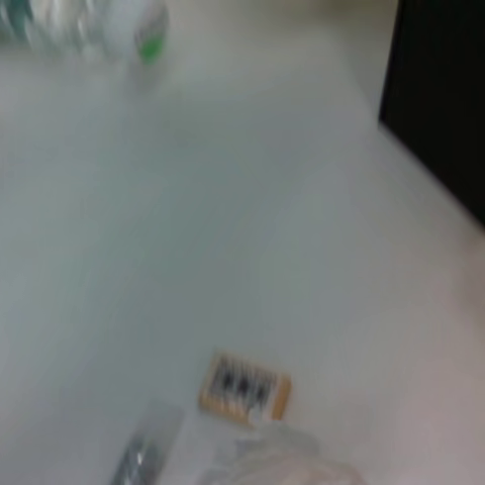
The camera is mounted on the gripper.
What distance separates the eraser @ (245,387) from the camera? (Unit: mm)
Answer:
242 millimeters
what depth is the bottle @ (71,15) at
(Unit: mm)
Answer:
307 millimeters
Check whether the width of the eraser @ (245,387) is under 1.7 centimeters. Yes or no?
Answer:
No
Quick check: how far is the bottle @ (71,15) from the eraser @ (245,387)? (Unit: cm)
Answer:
19.9 centimeters
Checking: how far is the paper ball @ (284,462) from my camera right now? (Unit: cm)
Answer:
23.5 centimeters
